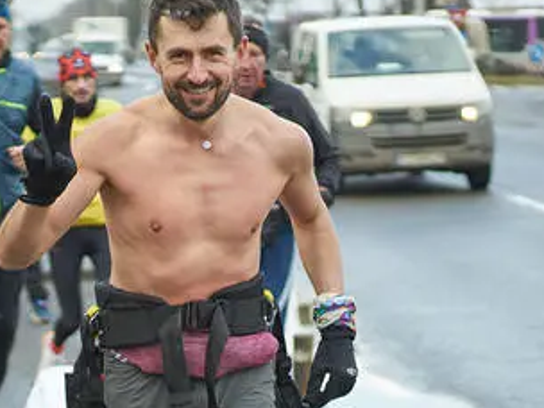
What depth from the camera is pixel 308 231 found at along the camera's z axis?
18.4 ft

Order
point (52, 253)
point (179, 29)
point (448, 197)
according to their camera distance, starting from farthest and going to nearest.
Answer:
point (448, 197)
point (52, 253)
point (179, 29)

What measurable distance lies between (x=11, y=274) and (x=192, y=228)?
4.46 metres

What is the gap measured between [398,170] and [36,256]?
1908 cm

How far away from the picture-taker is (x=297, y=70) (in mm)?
25070

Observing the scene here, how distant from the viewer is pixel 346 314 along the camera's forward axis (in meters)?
5.42

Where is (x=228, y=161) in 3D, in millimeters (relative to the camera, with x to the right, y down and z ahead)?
(-110, -105, 5326)

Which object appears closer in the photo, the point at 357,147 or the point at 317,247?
the point at 317,247

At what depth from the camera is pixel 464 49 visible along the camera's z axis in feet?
82.8

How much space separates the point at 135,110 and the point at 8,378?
6661 mm

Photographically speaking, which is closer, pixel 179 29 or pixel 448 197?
pixel 179 29

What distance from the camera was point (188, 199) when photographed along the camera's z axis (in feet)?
17.3

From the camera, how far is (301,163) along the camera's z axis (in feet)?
18.0

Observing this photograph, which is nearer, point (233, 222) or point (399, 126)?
point (233, 222)

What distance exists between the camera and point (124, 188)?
17.2 feet

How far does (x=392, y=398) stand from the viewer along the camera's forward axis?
11080 mm

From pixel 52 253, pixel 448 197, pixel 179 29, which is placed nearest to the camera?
pixel 179 29

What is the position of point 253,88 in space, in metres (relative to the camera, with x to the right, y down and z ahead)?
(-0.09, -0.52, 9.63)

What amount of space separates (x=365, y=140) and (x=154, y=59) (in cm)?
1880

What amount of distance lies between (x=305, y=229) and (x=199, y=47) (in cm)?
70

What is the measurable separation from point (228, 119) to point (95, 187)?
1.31 feet

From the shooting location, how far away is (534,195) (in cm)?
2372

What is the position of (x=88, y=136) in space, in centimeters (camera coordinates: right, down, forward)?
(-46, -17, 530)
